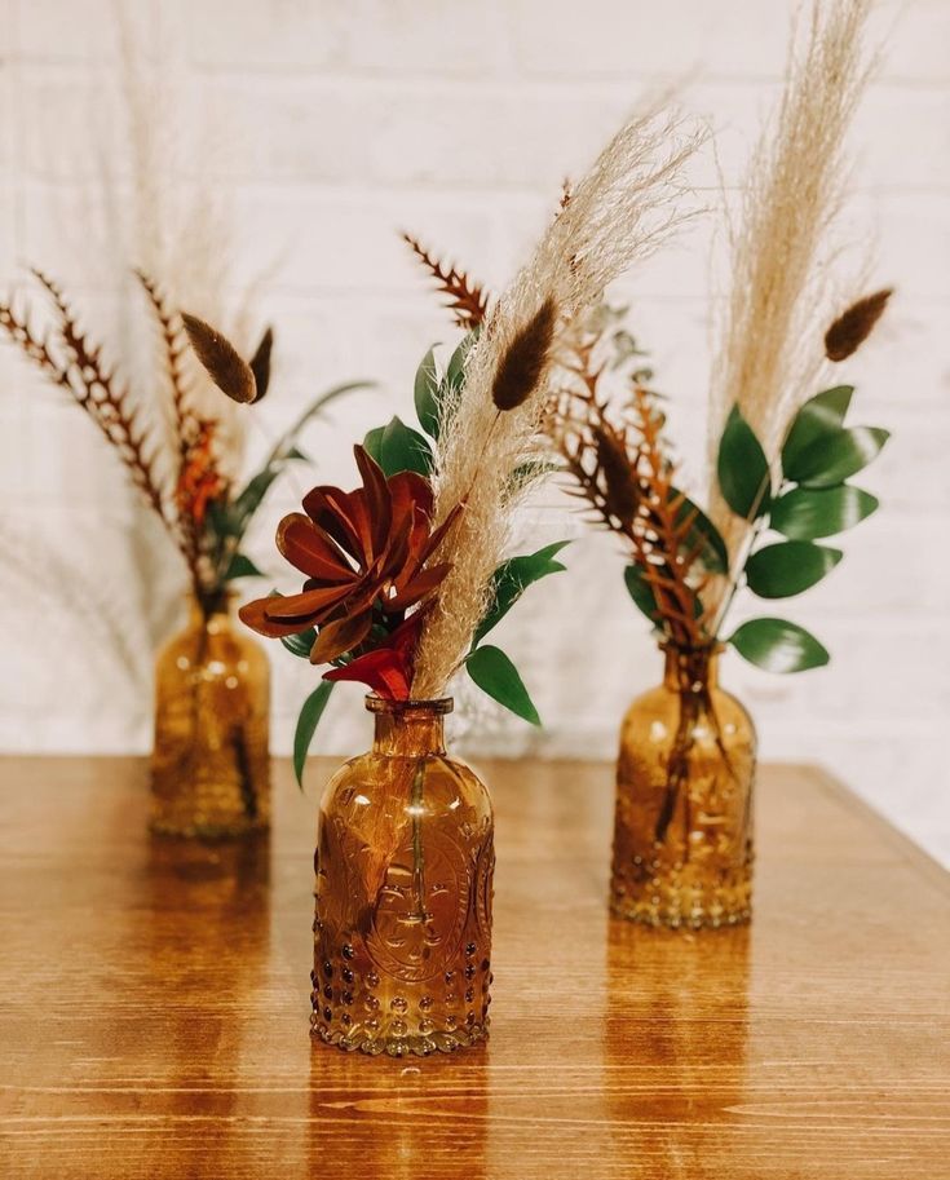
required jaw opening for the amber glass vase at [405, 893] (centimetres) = 6
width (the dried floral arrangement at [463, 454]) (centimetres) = 15
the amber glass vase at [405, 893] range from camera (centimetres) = 68
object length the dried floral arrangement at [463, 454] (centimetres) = 26
